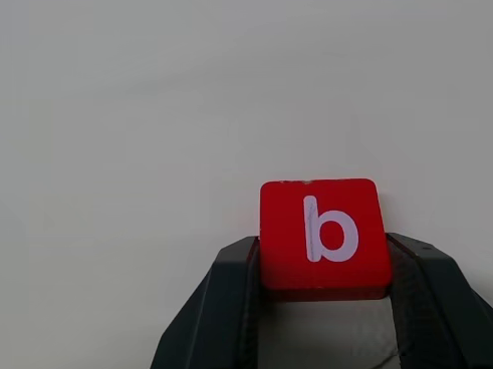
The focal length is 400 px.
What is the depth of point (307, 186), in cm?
9.9
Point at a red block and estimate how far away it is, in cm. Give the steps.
Location: (322, 239)
Endpoints: (260, 242), (384, 238)
Size in pixels = sqrt((384 - 260)^2 + (242 - 238)^2) = 124 px
Real size ≈ 2.9 cm
Distance = focal length * real size / size in pixels = 400 * 2.9 / 124 = 9.4 cm
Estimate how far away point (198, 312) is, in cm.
6.8
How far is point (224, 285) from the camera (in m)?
0.072
